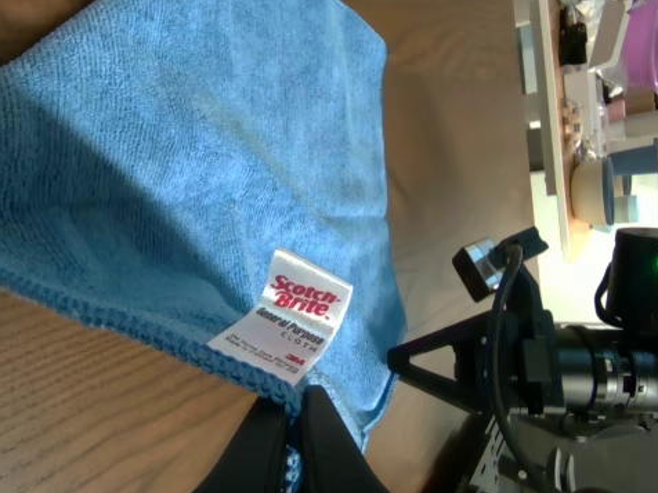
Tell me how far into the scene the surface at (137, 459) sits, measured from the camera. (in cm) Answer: 18.0 cm
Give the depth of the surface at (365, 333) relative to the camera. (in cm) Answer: 32.1 cm
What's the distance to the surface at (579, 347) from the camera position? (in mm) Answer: 310 mm
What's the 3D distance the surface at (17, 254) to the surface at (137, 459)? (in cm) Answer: 9.8 cm
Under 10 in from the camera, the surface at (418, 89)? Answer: Nope
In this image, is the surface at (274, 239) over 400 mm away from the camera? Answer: Nope
